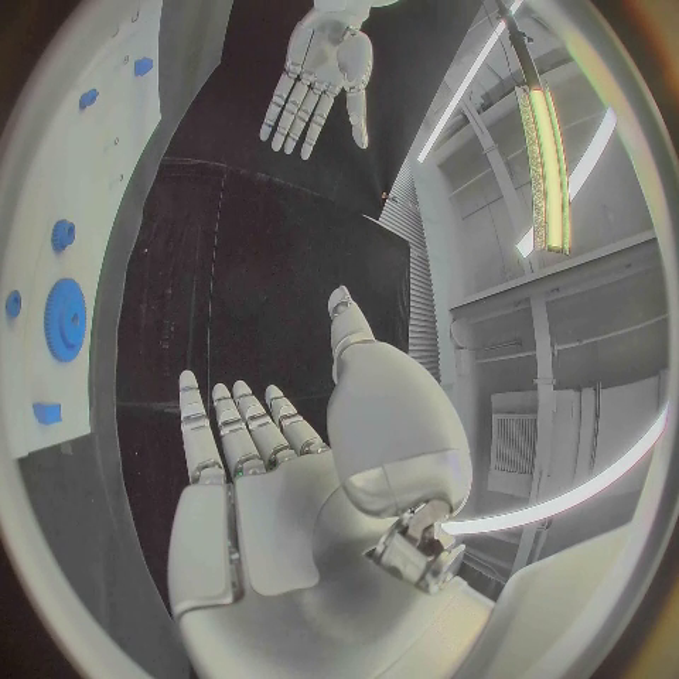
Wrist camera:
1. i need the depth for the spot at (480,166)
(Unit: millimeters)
about 1638 mm
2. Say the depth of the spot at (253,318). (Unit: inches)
about 28.4 in
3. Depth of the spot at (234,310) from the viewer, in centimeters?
about 68.6 cm
